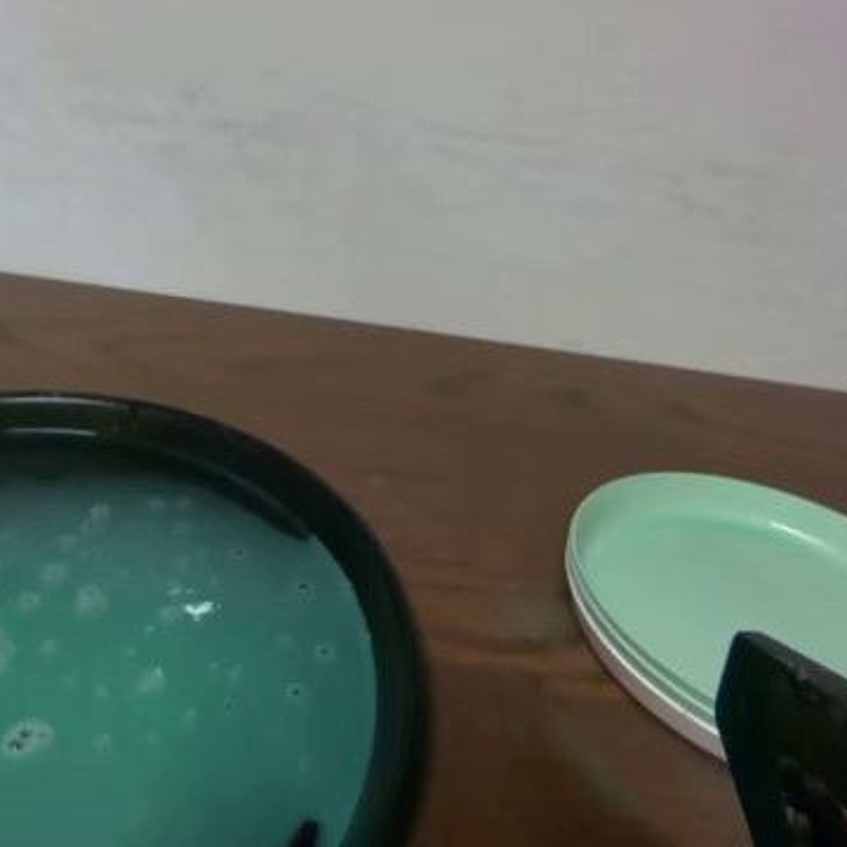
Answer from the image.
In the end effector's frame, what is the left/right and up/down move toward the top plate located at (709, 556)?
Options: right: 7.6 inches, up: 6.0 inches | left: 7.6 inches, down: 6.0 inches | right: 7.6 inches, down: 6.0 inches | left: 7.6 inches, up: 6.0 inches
right: 7.6 inches, down: 6.0 inches

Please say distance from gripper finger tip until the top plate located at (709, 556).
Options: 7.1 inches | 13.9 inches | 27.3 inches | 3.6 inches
13.9 inches

